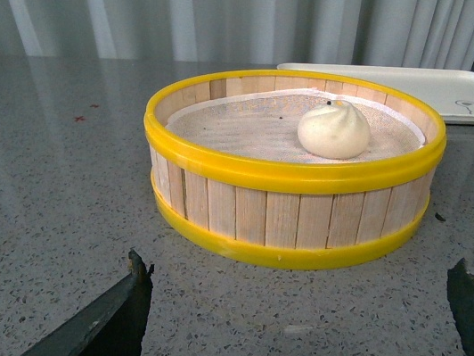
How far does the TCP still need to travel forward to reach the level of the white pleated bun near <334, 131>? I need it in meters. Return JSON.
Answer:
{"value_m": 0.182}
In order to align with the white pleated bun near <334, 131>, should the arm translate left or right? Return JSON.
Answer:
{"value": "right"}
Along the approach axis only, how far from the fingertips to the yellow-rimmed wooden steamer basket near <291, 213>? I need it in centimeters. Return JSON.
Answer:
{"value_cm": 8.4}
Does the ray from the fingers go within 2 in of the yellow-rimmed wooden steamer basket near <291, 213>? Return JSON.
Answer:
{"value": true}
